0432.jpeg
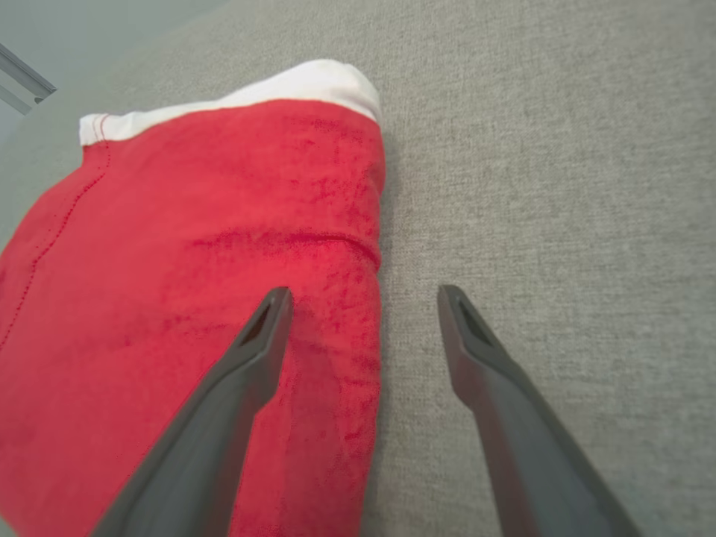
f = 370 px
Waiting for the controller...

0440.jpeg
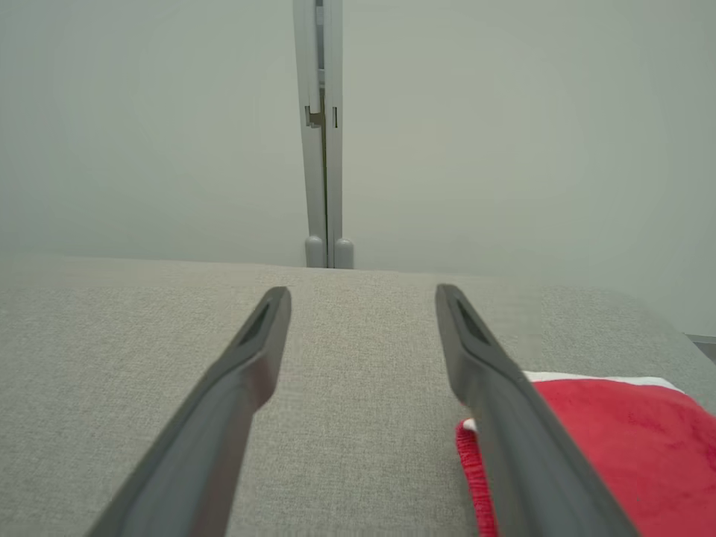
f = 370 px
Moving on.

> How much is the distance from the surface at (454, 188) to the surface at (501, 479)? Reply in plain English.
It's about 0.689 m.
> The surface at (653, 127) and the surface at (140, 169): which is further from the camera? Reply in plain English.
The surface at (140, 169).
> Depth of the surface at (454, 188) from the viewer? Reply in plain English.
Looks like 0.707 m.
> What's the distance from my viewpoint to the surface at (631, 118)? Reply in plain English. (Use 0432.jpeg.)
0.121 m from the camera.
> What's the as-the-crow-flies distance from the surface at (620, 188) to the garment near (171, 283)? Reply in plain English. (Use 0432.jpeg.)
Best guess: 0.150 m.
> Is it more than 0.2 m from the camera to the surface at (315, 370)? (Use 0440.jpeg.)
Yes.
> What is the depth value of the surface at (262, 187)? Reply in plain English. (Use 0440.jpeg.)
Somewhere near 0.741 m.
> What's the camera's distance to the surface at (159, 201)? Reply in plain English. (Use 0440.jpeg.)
It's about 0.774 m away.
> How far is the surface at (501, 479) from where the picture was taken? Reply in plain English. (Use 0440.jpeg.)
It's 0.065 m away.
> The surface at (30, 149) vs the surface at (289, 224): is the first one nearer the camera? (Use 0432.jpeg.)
No.
